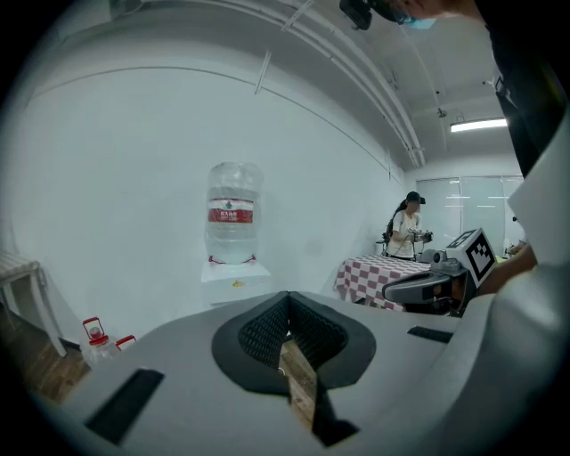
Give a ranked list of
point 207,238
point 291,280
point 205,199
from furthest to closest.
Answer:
point 291,280 > point 205,199 > point 207,238

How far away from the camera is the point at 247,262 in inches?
23.50

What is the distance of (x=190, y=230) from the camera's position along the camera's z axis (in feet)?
1.95

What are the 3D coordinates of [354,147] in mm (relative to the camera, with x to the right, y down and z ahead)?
(780, -931, 1314)

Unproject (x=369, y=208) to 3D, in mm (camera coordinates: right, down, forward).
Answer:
(1044, -244, 1527)

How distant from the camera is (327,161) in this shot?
1075 mm

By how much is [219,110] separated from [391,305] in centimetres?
173.3

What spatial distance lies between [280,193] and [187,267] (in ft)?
2.28

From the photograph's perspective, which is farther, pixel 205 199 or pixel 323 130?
pixel 323 130

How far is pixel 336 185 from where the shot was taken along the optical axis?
1.15m

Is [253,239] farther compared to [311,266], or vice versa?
[311,266]

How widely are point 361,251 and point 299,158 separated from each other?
4.086ft

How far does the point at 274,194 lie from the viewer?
2.740 ft

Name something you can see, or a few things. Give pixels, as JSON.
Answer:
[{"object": "person", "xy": [407, 226]}]

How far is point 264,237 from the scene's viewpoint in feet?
2.68

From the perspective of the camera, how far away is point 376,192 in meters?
1.65

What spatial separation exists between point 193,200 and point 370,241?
6.181 feet

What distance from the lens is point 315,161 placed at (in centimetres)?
100.2
